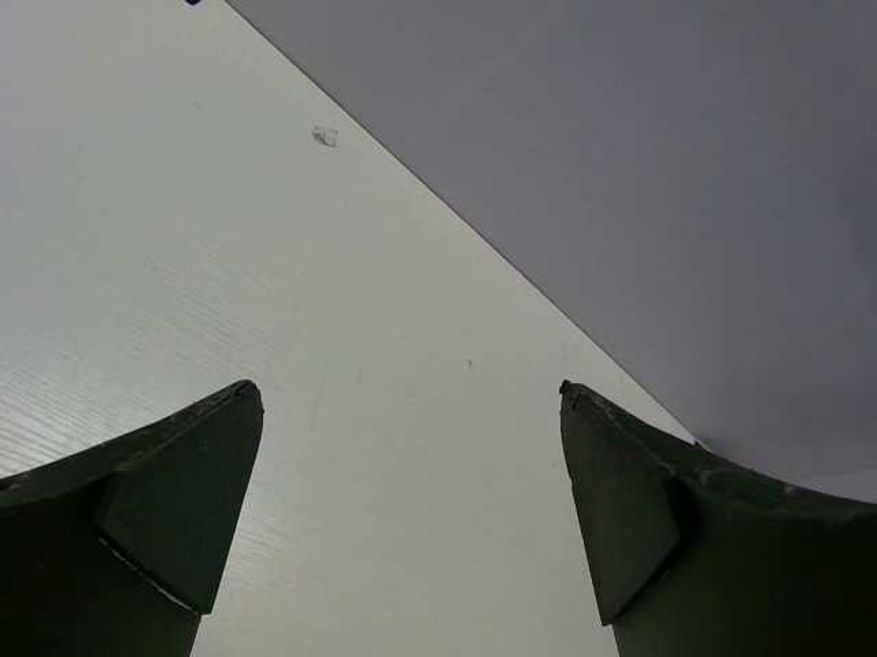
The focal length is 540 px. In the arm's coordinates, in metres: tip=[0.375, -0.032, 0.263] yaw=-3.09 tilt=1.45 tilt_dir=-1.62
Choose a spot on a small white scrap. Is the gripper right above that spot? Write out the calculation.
Small white scrap: pixel (325, 136)
Where the gripper would land: (130, 519)
Error right in the picture ≈ 0.073 m
Error up in the picture ≈ 0.367 m
Picture right, in the arm's axes = (cos(yaw), sin(yaw)) = (cos(-3.09), sin(-3.09)) = (-0.999, -0.052)
Picture up, in the arm's axes = (-sin(yaw), cos(yaw)) = (0.052, -0.999)
Move = error right × picture right + error up × picture up = 0.073 × (-0.999, -0.052) + 0.367 × (0.052, -0.999) = (-0.054, -0.370) m
Target = tip + move = (0.375, -0.032) + (-0.054, -0.370) = (0.321, -0.402) m
Distance to move = √((-0.054)² + (-0.370)²) = 0.374 m
Lined up (within 0.02 m)? 0.374 ≥ 0.02, so no
